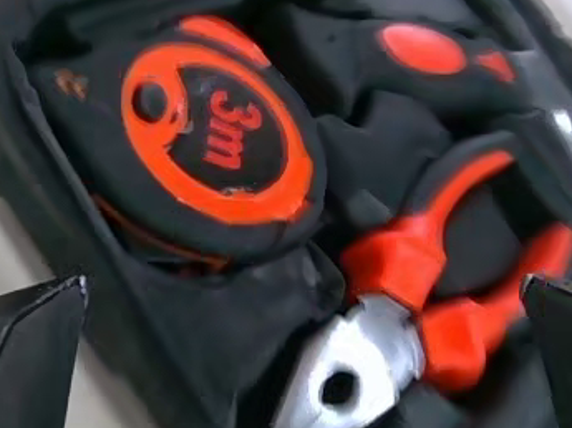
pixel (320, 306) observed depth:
146 mm
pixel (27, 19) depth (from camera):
135 mm
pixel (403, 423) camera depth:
144 mm
